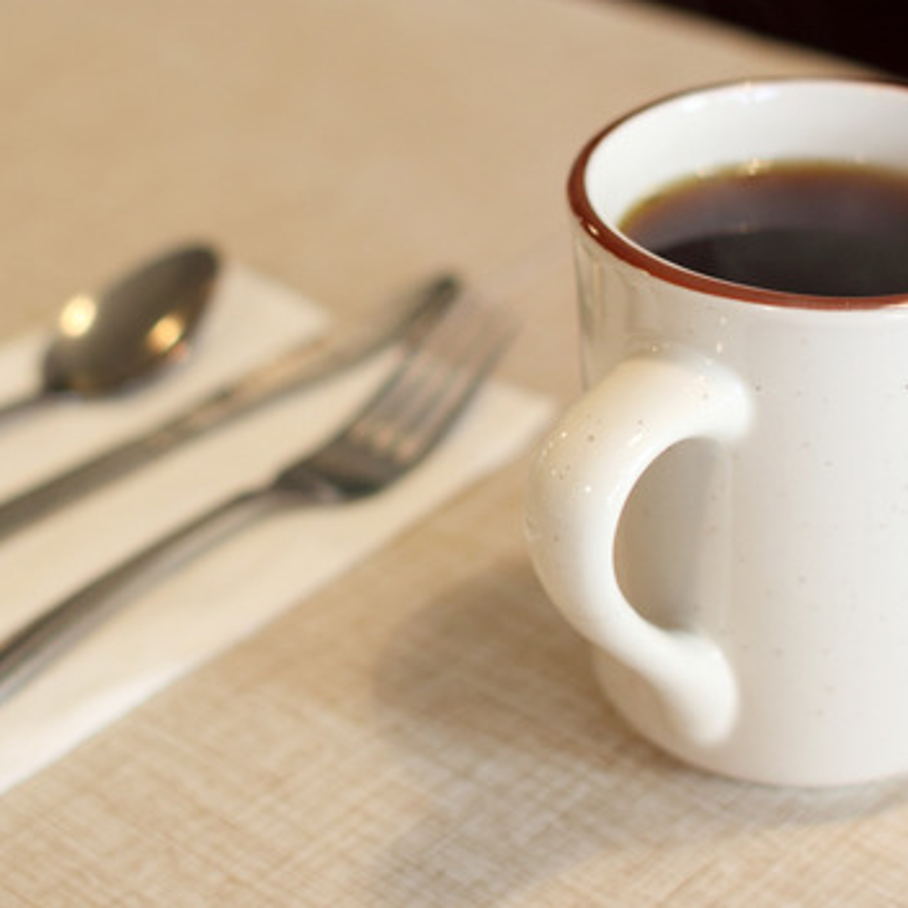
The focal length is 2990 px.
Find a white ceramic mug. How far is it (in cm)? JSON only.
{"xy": [800, 447], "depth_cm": 47.6}
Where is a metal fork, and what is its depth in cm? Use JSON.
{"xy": [297, 486], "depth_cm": 58.0}
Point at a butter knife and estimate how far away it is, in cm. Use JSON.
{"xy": [42, 501], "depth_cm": 57.9}
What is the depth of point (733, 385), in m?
0.47
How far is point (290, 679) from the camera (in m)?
0.54
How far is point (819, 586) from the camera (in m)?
0.49
